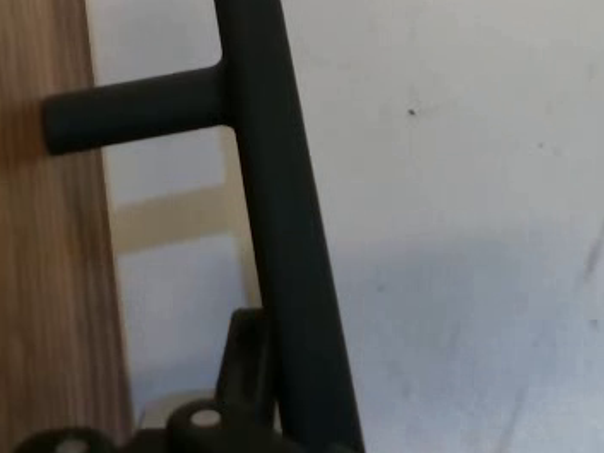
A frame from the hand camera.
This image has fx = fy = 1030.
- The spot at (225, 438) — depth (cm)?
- ~12.6 centimeters.
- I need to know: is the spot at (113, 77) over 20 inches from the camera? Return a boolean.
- False
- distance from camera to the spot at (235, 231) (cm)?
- ~27.9 centimeters.
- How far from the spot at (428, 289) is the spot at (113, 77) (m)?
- ~0.110 meters.
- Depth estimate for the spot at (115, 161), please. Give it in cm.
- ~28.9 centimeters.
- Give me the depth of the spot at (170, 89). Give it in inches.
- ~8.2 inches.
